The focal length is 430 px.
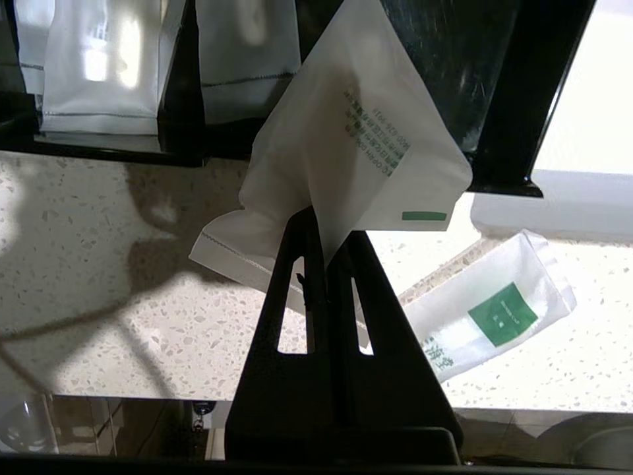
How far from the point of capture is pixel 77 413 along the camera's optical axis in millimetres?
631

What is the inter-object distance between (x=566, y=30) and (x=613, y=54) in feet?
0.258

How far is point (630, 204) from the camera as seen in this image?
24.6 cm

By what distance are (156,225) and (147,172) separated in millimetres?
29

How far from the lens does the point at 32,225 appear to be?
212 millimetres

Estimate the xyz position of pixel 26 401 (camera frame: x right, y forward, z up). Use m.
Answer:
(-0.418, 0.586, -0.237)

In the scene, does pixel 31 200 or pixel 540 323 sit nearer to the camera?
pixel 31 200

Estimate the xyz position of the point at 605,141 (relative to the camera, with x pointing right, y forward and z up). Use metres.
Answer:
(0.147, 0.228, 0.049)

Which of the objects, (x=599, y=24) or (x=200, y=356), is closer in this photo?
(x=599, y=24)

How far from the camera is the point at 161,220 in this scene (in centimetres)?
21.9

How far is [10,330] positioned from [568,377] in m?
0.353

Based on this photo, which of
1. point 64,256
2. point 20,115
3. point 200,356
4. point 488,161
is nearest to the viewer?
point 20,115

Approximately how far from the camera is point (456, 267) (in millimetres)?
248

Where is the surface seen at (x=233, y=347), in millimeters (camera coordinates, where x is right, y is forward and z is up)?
(-51, 259, -67)

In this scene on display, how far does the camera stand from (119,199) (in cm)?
21.2

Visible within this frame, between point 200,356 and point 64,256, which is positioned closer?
point 64,256

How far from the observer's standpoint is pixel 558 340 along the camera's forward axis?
27.9 centimetres

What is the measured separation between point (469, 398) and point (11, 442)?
65.6cm

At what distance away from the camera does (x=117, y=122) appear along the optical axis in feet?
0.545

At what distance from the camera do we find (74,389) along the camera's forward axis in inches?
10.41

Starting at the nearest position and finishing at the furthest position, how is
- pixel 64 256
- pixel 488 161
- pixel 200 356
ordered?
pixel 488 161 < pixel 64 256 < pixel 200 356

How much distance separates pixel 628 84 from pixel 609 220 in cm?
7.3

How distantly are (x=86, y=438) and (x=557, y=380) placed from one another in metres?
0.675
